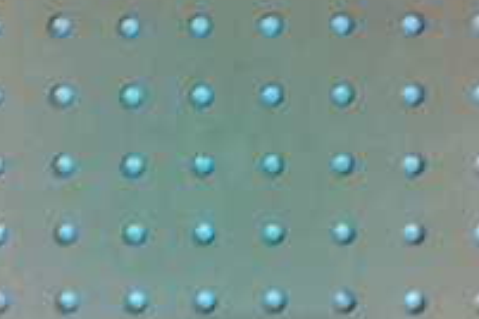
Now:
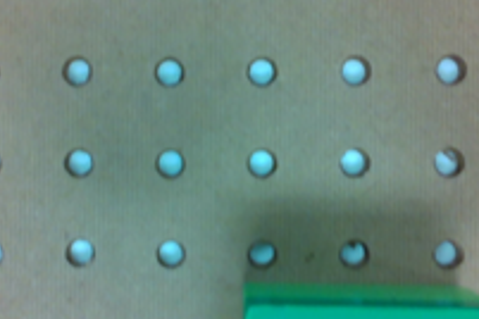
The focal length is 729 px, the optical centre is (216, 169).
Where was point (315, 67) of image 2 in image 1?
[245, 231]
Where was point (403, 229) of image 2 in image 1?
out of view
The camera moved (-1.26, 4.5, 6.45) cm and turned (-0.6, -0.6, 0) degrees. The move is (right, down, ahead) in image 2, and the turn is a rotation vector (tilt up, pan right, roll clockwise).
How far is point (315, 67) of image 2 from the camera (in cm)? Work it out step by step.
Match in image 1: (245, 231)
Lens distortion: small
Corrected for the turn = (245, 231) rotated by (0.6, 0.6, 0) degrees = (253, 223)
Parallax in y = 223 - 67 = 156 px
Pixels from centre = 223 - 169 = 54 px
Depth = (focal length * move down - pixels from centre * move ahead) / parallax = (729 * 4.5 - 54 * 6.45) / 156 = (3280.5 - 348.3) / 156 = 2932.2 / 156 = 18.8 cm
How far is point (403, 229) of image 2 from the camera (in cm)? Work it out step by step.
Match in image 1: out of view, so can't triangulate
Estimated depth ≈ 19.0 cm
